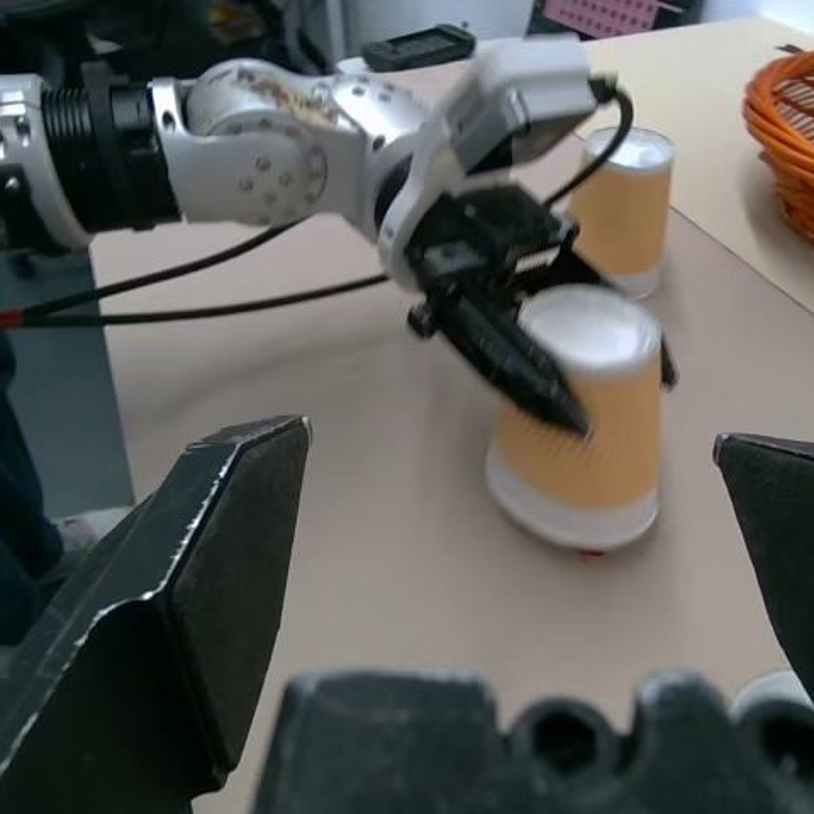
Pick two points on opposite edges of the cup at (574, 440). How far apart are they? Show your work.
Actual size ≈ 10.8 cm
Endpoints: (568, 547), (583, 285)
Size in the image = √((583 − 568)² + (547 − 285)²) = 262 px
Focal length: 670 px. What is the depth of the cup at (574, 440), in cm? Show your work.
Depth = focal length × actual size / size in the image = 670 × 10.8 / 262 = 27.6 cm
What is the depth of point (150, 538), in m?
0.063
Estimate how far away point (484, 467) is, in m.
0.318
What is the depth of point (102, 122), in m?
0.270
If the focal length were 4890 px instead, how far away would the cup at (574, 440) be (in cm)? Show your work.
Depth = focal length × actual size / size in the image = 4890 × 10.8 / 262 = 201.6 cm
